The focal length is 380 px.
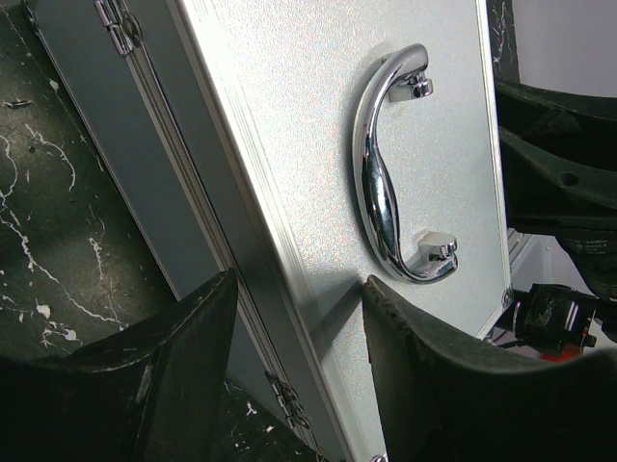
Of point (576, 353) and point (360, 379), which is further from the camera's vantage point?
point (576, 353)

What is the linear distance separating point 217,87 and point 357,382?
121mm

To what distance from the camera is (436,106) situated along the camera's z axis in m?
0.158

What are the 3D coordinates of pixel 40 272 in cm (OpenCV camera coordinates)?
(-14.8, 2.2, 21.2)

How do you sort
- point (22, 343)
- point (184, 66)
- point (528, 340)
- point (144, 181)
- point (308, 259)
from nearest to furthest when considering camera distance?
1. point (184, 66)
2. point (308, 259)
3. point (144, 181)
4. point (22, 343)
5. point (528, 340)

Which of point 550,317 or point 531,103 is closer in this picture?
point 531,103

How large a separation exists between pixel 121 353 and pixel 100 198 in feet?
0.604

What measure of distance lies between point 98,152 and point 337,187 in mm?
165

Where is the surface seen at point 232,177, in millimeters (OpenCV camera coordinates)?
(-20, -17, 113)

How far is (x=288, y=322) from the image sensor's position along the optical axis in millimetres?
135

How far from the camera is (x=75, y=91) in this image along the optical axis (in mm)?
200

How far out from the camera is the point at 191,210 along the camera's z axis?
15.2cm

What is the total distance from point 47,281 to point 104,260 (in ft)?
0.104

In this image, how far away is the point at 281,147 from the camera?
0.113 meters

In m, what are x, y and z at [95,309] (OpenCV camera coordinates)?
(-0.128, 0.047, 0.234)

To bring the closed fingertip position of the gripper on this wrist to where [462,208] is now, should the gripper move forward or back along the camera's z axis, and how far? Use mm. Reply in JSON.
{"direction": "forward", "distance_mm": 34}

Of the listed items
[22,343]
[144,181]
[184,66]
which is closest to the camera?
[184,66]

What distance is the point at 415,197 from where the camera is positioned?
158 mm

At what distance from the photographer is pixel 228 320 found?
13.5 centimetres

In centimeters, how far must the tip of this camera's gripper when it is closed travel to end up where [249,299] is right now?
2.1

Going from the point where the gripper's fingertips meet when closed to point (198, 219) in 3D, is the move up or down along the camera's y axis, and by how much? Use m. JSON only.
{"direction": "up", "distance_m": 0.024}

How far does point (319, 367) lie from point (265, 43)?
0.108m

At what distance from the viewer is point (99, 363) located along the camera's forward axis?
0.061 metres

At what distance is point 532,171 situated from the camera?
0.217 meters

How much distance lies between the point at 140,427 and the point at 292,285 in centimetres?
6.7

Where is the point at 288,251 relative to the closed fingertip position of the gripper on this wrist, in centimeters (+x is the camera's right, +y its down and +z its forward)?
(-0.2, -1.3, -2.9)

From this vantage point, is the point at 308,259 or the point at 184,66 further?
the point at 308,259
